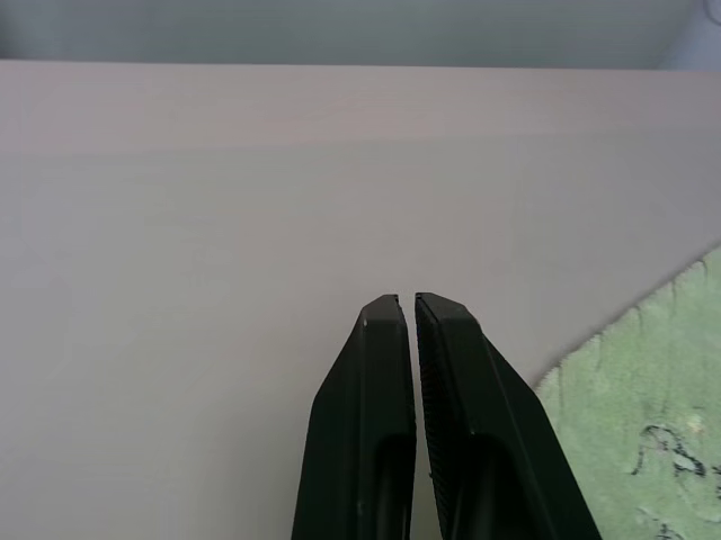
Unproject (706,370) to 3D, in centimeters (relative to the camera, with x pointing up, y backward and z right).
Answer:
(-3.3, -14.6, 11.5)

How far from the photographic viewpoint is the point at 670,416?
0.130 metres

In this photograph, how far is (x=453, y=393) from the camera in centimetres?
6.5

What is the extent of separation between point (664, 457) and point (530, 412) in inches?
3.48

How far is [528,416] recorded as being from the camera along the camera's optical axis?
6.4 centimetres

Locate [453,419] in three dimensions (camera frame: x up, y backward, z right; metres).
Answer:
(-0.021, -0.063, 0.013)

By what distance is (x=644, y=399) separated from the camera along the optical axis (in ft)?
0.434

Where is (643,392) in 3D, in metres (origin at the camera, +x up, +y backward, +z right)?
(-0.037, -0.134, 0.087)

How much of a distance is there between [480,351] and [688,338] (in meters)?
0.129

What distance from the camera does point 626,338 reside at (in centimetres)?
14.9

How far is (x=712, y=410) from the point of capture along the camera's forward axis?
0.134 meters

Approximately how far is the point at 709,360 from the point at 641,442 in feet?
0.163

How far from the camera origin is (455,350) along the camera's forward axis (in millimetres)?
71

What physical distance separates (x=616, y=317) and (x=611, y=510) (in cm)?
7.0

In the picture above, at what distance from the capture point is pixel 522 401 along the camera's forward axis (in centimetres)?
6.6

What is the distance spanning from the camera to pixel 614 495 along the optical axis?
0.374 ft
